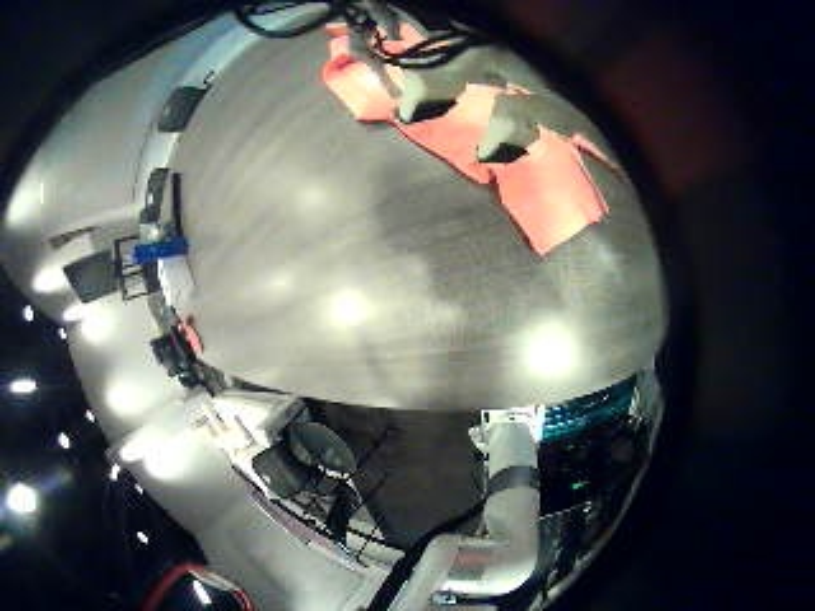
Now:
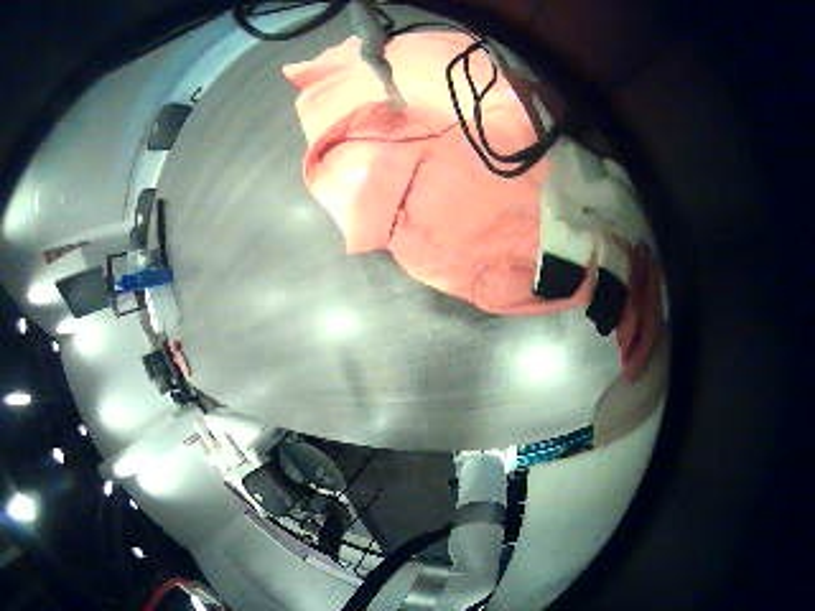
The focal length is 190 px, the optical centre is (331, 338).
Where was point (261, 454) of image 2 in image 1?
[271, 433]
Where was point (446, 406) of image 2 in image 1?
[487, 356]
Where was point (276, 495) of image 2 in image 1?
[284, 476]
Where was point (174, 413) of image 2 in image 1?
[182, 397]
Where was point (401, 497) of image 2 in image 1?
[407, 483]
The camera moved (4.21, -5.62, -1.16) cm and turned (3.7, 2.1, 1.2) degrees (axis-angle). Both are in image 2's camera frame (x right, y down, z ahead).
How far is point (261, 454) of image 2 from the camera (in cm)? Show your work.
Same point in image 1: (271, 433)
Lens distortion: too large to triangulate
Depth by eye ~ 124.8 cm
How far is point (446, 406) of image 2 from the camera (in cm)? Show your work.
Same point in image 1: (487, 356)
Lens distortion: too large to triangulate
Depth by eye ~ 21.8 cm
